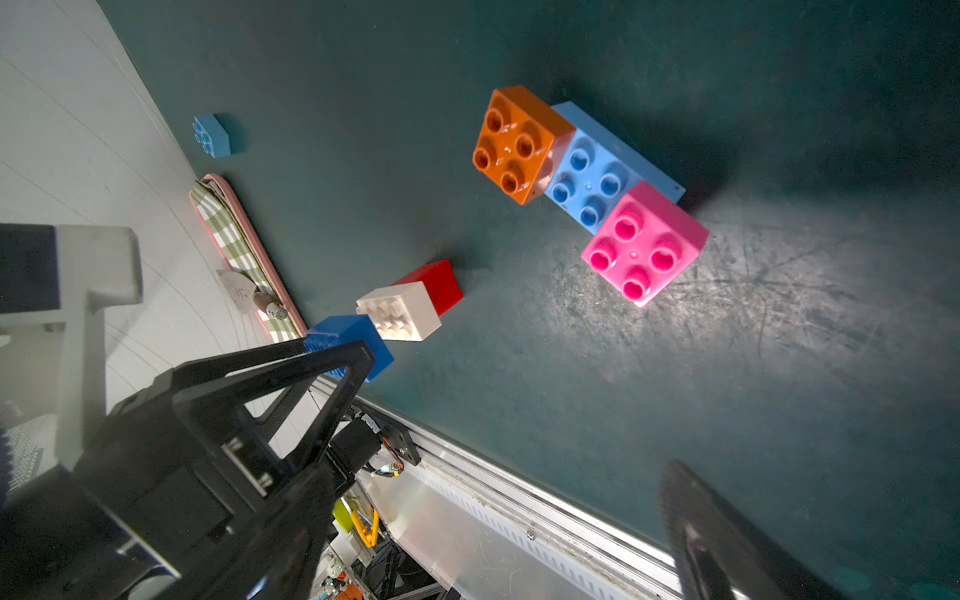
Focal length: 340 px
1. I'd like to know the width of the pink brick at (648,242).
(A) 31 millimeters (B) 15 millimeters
A
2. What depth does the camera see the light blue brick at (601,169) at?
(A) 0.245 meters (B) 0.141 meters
B
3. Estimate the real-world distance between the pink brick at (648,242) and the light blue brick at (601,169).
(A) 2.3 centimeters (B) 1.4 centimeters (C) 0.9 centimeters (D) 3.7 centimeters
D
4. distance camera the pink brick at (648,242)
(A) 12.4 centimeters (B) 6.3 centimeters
A
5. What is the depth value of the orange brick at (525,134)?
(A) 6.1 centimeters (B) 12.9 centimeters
B
